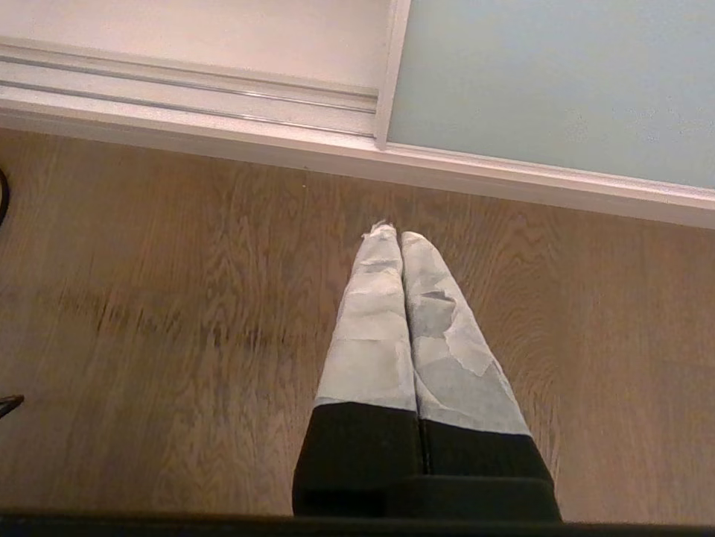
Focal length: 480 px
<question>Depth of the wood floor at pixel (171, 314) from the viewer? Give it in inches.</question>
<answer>26.3in</answer>
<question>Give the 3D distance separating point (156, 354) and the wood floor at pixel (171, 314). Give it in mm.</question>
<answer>58mm</answer>
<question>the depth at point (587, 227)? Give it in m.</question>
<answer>0.733m</answer>
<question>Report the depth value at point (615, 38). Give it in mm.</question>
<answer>457mm</answer>
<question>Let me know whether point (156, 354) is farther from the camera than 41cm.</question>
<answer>Yes</answer>
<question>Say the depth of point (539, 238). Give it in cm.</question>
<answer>72.4cm</answer>
